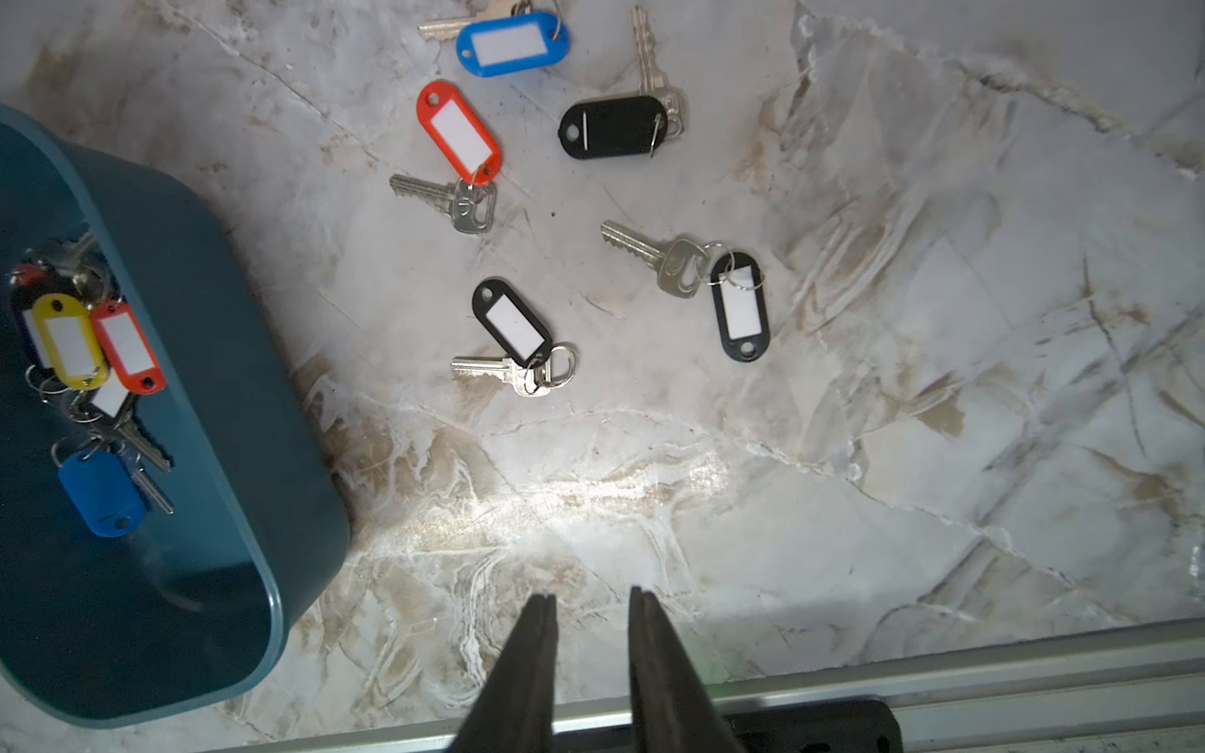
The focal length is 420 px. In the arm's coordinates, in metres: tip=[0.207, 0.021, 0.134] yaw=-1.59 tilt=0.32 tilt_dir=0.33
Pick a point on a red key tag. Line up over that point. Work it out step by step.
Red key tag: at (449, 121)
Where the gripper would land: (624, 438)
Offset right in the picture ~ -0.083 m
Offset up in the picture ~ 0.142 m
Picture right, in the arm's axes = (cos(yaw), sin(yaw)) = (cos(-1.59), sin(-1.59)) = (-0.019, -1.000)
Picture up, in the arm's axes = (-sin(yaw), cos(yaw)) = (1.000, -0.019)
Move = offset right * picture right + offset up * picture up = -0.083 * (-0.019, -1.000) + 0.142 * (1.000, -0.019) = (0.144, 0.080) m
Target = tip + move = (0.207, 0.021) + (0.144, 0.080) = (0.351, 0.101) m
Length of the move = sqrt(0.144**2 + 0.080**2) = 0.165 m
Already lined up (within 0.02 m)? 0.165 >= 0.02, so no
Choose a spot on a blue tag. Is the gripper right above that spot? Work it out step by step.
Blue tag: at (504, 45)
Where the gripper would land: (624, 438)
Offset right in the picture ~ -0.053 m
Offset up in the picture ~ 0.166 m
Picture right, in the arm's axes = (cos(yaw), sin(yaw)) = (cos(-1.59), sin(-1.59)) = (-0.019, -1.000)
Picture up, in the arm's axes = (-sin(yaw), cos(yaw)) = (1.000, -0.019)
Move = offset right * picture right + offset up * picture up = -0.053 * (-0.019, -1.000) + 0.166 * (1.000, -0.019) = (0.167, 0.050) m
Target = tip + move = (0.207, 0.021) + (0.167, 0.050) = (0.374, 0.071) m
Length of the move = sqrt(0.167**2 + 0.050**2) = 0.174 m
Lined up (within 0.02 m)? 0.174 >= 0.02, so no
